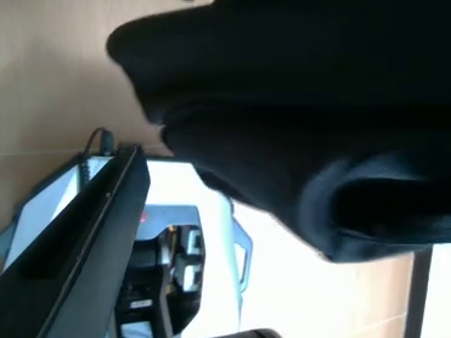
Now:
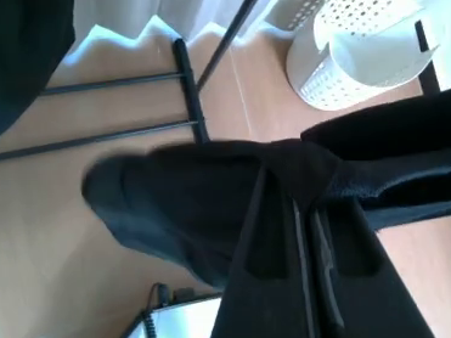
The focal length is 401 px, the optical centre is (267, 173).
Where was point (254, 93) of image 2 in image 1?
out of view
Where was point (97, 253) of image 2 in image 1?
[37, 76]
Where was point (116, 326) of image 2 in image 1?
[46, 163]
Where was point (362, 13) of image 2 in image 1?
out of view
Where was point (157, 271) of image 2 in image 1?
[105, 116]
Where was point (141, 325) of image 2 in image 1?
[75, 168]
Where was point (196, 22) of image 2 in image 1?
out of view
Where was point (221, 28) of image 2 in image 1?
out of view
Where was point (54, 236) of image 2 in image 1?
out of view
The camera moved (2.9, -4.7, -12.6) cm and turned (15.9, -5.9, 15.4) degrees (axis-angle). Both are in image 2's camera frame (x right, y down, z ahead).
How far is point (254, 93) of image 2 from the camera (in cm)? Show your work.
Match in image 1: out of view, so can't triangulate
Estimated depth ≈ 143.5 cm
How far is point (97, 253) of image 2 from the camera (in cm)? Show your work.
Match in image 1: (37, 76)
Lens distortion: small
Corrected for the turn = (37, 76) rotated by (-15.9, 5.9, -15.4) degrees = (88, 245)
Parallax in x = 88 − 97 = -9 px, too small to triangulate
Estimated depth ≈ 115.7 cm
